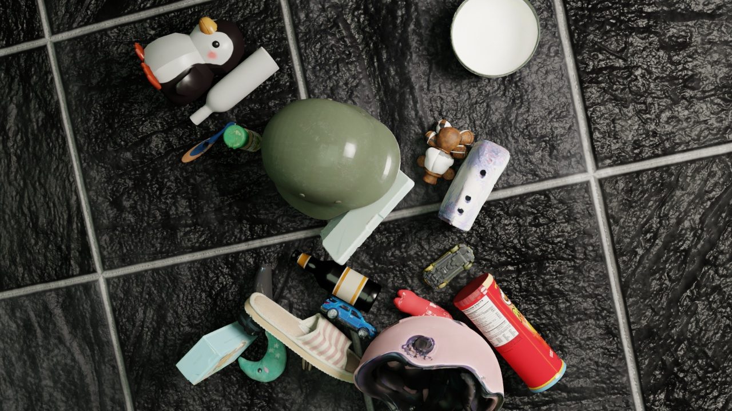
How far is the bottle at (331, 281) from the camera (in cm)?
100.4
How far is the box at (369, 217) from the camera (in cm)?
95.8
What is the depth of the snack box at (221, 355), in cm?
97.9
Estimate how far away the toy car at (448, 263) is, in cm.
99.2
